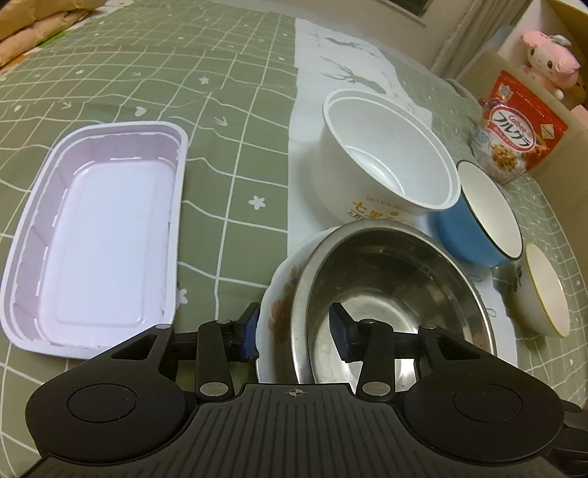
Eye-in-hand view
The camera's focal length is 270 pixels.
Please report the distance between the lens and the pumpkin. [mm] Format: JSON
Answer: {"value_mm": null}
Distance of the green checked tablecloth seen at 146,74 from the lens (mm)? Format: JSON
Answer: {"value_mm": 273}
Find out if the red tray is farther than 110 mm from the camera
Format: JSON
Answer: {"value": null}
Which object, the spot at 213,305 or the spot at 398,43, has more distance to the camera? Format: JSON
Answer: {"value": "spot at 398,43"}
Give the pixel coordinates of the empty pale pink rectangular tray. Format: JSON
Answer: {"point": [99, 235]}
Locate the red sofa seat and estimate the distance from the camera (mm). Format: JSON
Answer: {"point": null, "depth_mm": null}
